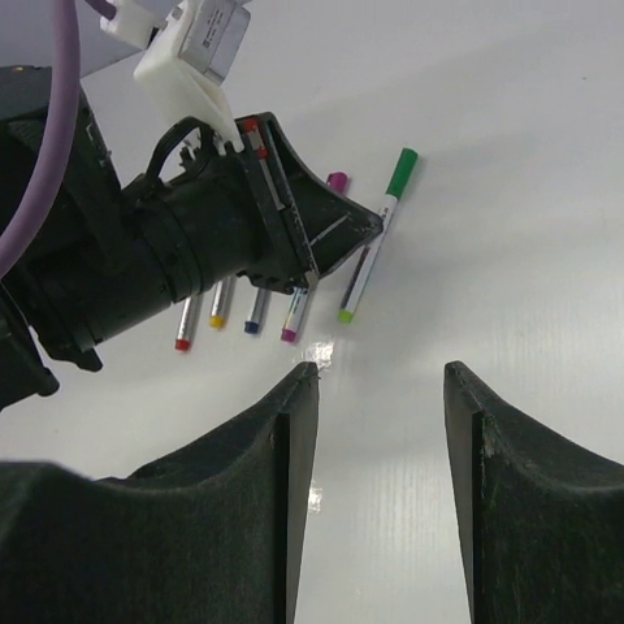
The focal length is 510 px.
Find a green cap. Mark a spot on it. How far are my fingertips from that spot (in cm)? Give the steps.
Where the fingertips would meet: at (380, 373), depth ≈ 15.0 cm
Green cap: at (408, 156), depth ≈ 38.0 cm
Forward = object depth − fingertip depth = 38.0 − 15.0 = 23.0 cm
Right of the fingertips ≈ 1.9 cm
Down from the fingertips ≈ -13.7 cm
Straight-line distance = √(forward² + right² + down²) = √(23.0² + 1.9² + (-13.7)²) = 26.8 cm
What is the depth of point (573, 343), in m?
0.29
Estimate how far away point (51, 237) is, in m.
0.20
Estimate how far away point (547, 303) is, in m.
0.30
